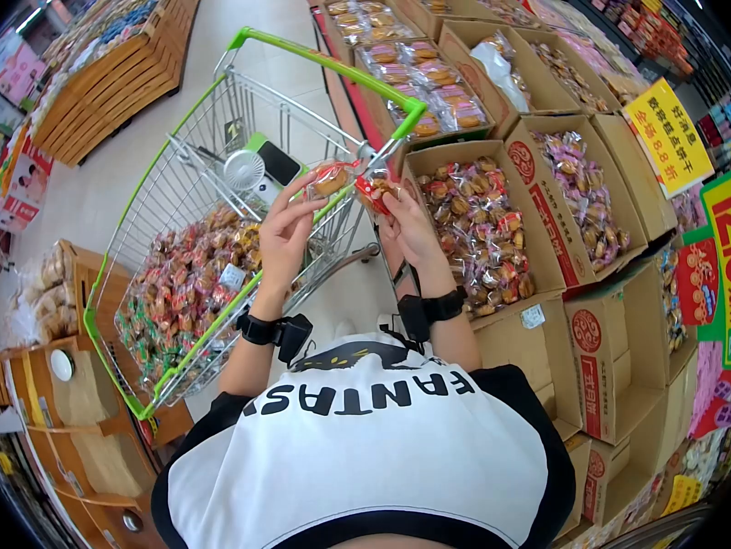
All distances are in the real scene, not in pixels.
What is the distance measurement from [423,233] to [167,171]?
720 mm

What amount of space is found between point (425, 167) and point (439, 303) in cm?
39.9

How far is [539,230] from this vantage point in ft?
1.852

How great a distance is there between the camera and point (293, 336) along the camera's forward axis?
35.4 centimetres

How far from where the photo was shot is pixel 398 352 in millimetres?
370

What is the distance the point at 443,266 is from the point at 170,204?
79.4 centimetres

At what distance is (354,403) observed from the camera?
23.2 centimetres

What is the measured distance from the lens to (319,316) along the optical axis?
129.4 cm

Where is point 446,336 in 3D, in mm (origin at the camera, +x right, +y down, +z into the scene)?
(115, 89, 383)

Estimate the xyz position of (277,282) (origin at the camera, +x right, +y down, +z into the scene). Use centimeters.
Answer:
(-10.5, 1.1, 32.4)

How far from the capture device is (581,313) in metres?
0.486

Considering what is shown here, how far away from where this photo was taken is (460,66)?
584 mm

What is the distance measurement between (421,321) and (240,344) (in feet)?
0.831

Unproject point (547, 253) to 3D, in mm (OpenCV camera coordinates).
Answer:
(427, -45, 556)

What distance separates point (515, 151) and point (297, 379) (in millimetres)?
644

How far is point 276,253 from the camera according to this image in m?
0.311

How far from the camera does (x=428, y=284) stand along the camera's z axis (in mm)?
400

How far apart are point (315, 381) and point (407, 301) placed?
0.180 meters
